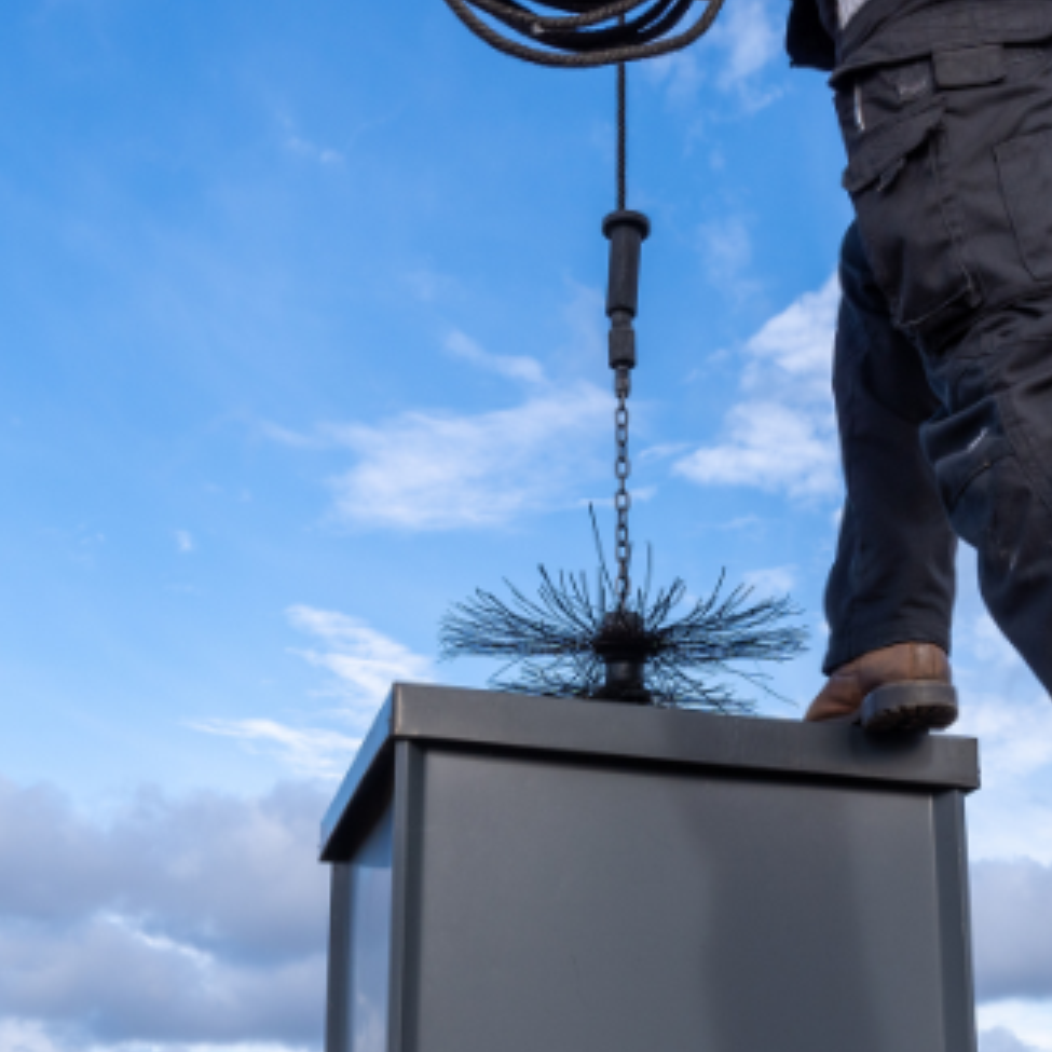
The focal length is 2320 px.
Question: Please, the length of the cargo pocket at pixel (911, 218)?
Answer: I make the cargo pocket at pixel (911, 218) about 0.21 meters.

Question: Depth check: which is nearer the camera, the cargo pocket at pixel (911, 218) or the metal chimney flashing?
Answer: It looks like the cargo pocket is nearer.

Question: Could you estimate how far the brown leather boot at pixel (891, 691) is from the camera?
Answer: I'd say 2.45 meters.

